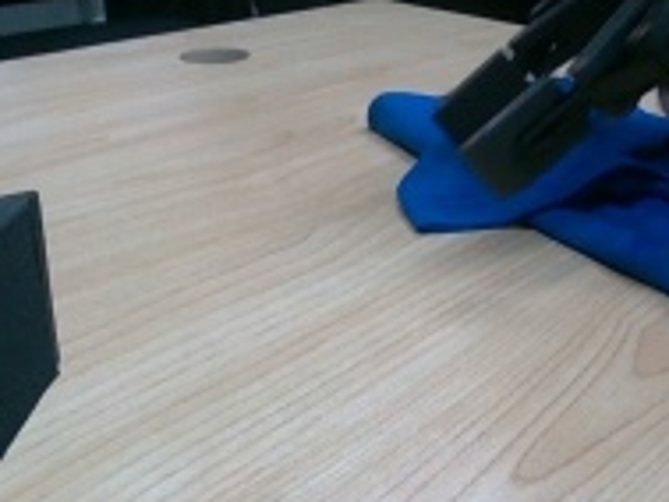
I'd like to know how much farther point (93, 51) is than point (486, 259) from where the camera is. Answer in a sentence.
It's 11.1 in farther away.
checking depth order, point (146, 415) or point (352, 330) nearer the camera? Tell me briefly.
Closer: point (146, 415)
Which has the lower depth value, point (426, 139) or the table seen at (132, 309)? Answer in a sentence.
That's the table seen at (132, 309).
Not the pixel distance, the real one: how far is point (486, 259) from the table seen at (132, 309)? Answer in a sentence.
My estimate is 4.9 in.
So how far away from us is point (628, 104) in this picture? Tell me briefly.
Estimated at 9.3 in.
